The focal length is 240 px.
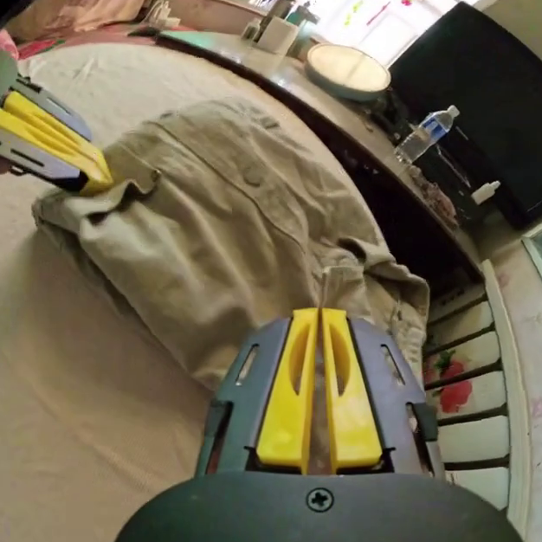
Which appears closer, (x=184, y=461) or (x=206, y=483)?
(x=206, y=483)

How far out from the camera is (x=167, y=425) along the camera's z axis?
13.2 cm

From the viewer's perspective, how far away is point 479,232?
713 mm

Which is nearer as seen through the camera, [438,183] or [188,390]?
[188,390]

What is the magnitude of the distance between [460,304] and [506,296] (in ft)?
0.523

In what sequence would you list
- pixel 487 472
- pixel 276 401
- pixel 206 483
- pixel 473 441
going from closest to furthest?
pixel 206 483 < pixel 276 401 < pixel 487 472 < pixel 473 441

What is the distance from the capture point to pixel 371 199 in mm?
582

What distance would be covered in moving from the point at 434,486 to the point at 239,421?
0.182 feet

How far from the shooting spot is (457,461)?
12.36 inches

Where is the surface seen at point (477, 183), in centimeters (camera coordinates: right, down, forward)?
(70.0, -35.1, 63.2)

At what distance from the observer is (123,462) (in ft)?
0.351

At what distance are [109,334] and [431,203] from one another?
2.314 ft

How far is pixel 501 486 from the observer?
18.7 cm

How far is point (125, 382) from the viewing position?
0.137m

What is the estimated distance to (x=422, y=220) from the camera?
0.551 metres

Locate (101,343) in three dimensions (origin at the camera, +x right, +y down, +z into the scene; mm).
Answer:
(-119, 43, 142)

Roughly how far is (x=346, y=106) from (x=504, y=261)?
73.5 cm

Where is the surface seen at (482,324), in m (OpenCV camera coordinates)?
(0.582, 0.126, 0.490)

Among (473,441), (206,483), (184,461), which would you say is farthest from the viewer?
(473,441)

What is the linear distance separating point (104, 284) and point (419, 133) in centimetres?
76.1

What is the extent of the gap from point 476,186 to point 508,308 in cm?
44.4

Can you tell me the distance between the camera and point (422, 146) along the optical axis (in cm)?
56.1

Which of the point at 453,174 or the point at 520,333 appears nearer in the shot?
the point at 520,333
